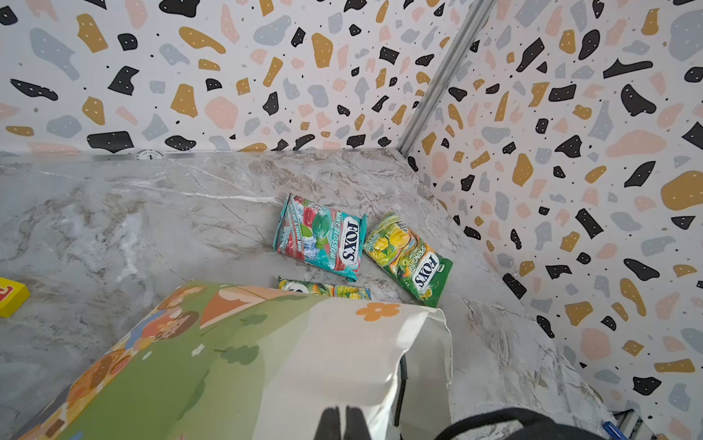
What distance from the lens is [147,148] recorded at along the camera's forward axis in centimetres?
54.5

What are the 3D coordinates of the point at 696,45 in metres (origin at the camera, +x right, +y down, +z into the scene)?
(0.512, -0.239, 0.503)

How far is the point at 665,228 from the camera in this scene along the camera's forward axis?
0.537m

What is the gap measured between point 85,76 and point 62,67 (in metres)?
0.024

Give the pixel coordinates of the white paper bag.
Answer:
[203,367]

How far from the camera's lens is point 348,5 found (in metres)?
0.572

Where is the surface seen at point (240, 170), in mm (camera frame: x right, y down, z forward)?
(-203, -80, 583)

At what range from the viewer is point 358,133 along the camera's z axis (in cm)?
79.7

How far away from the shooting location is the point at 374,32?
0.632m

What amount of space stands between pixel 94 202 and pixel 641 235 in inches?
34.21

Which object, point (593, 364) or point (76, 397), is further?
point (593, 364)

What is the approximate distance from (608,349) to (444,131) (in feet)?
1.845

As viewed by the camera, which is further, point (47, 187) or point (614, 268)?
point (614, 268)

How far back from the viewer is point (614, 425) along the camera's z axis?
0.547 meters

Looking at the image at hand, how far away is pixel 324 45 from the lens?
595 mm

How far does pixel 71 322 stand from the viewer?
32.8cm

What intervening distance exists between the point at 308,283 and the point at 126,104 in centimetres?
37.2

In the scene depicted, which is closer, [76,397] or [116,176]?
[76,397]
